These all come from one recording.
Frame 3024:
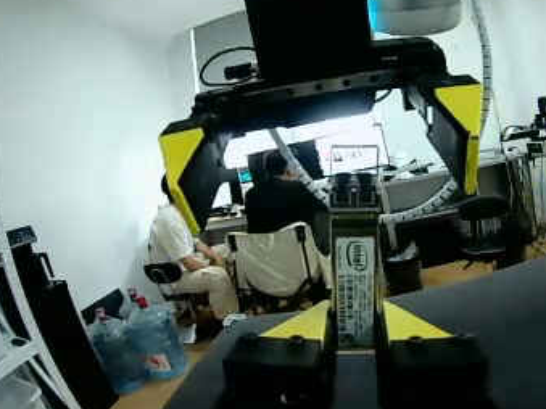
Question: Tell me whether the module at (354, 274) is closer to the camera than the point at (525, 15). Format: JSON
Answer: {"estimate": true}

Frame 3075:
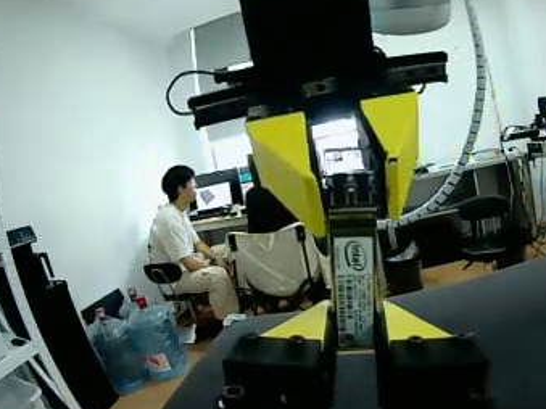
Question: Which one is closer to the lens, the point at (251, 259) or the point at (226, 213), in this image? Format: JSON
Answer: {"estimate": "point at (251, 259)"}

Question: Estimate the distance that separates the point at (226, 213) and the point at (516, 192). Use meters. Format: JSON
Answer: {"estimate_m": 2.31}

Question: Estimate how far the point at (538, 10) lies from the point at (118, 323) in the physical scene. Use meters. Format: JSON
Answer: {"estimate_m": 4.10}

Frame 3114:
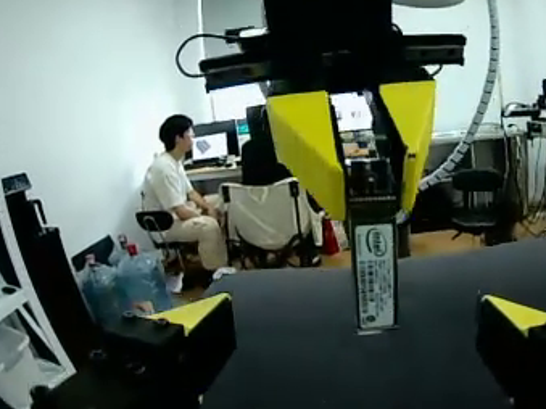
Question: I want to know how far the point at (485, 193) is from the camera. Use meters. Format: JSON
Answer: {"estimate_m": 2.20}

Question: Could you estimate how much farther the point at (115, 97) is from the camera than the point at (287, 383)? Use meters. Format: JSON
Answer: {"estimate_m": 2.04}

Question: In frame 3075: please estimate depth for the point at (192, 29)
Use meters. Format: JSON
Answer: {"estimate_m": 3.13}

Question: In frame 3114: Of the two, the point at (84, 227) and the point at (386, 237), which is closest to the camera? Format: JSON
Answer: {"estimate": "point at (386, 237)"}

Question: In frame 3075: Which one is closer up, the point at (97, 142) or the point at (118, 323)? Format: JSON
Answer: {"estimate": "point at (118, 323)"}

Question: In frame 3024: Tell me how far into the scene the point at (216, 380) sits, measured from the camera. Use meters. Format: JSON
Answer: {"estimate_m": 0.44}

